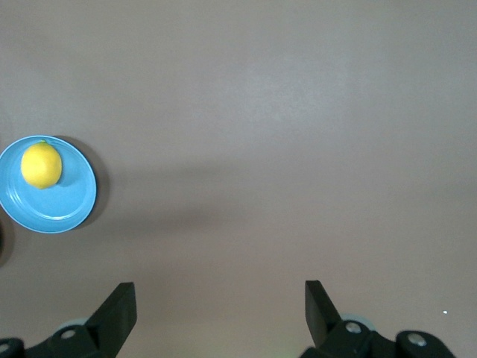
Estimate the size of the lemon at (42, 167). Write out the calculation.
Real size ≈ 8.0 cm
Edges: (31, 145), (51, 185)
Size in pixels = √((51 - 31)² + (185 - 145)²) = 45 px
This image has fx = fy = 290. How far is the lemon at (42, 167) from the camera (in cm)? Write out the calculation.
Depth = focal length × real size / size in pixels = 290 × 8.0 / 45 = 51.6 cm
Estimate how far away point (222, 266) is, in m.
0.627
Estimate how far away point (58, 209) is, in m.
0.585
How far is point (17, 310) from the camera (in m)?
0.635
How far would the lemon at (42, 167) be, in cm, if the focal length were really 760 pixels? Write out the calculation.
Depth = focal length × real size / size in pixels = 760 × 8.0 / 45 = 135.1 cm
